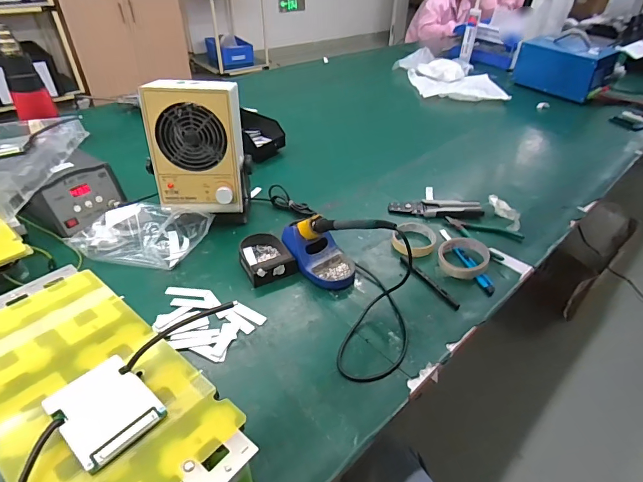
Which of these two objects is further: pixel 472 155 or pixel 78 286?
pixel 472 155

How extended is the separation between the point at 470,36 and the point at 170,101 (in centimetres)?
129.8

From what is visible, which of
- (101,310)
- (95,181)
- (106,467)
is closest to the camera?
(106,467)

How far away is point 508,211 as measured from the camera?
768 millimetres

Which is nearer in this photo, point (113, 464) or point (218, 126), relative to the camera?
point (113, 464)

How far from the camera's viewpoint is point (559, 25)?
1.358 metres

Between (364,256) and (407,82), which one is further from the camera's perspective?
(407,82)

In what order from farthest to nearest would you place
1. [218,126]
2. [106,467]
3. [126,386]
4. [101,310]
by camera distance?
[218,126], [101,310], [126,386], [106,467]

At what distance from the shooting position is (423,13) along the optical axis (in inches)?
76.51

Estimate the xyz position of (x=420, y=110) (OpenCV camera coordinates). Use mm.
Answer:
(327, -428, 1265)

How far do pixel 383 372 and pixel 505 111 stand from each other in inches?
43.34

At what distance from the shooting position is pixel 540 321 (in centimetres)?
160.2

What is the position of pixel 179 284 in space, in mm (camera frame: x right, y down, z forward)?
(-224, 70, 641)

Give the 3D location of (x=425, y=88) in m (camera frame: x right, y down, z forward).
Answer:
(0.355, -0.516, 1.308)

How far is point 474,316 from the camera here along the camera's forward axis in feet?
1.945

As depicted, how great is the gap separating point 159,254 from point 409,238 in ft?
1.510

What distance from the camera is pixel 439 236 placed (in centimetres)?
74.2

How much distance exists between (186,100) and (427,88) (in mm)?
938

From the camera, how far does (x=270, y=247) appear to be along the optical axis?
27.76 inches

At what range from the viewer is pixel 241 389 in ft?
1.607

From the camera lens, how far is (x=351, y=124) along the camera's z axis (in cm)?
129.2

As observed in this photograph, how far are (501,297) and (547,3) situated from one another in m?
1.208

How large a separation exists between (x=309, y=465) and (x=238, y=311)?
9.58 inches
